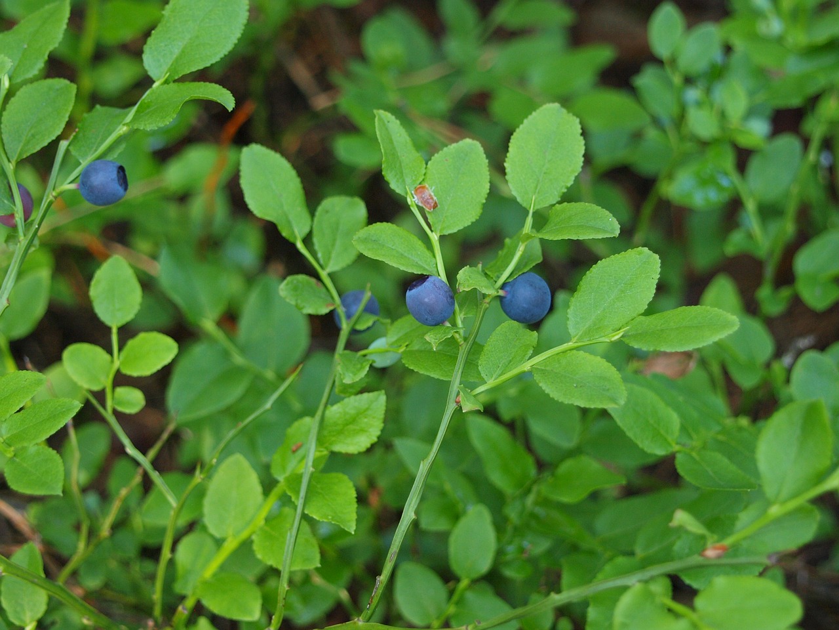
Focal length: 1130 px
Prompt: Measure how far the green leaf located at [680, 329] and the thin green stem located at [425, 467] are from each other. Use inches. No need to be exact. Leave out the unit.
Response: 2

